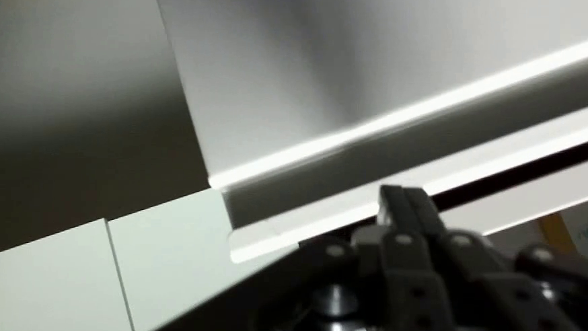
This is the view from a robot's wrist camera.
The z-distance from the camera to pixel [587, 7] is 208 millimeters.
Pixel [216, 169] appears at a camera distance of 214 millimeters.
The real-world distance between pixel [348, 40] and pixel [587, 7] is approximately 102 millimeters.
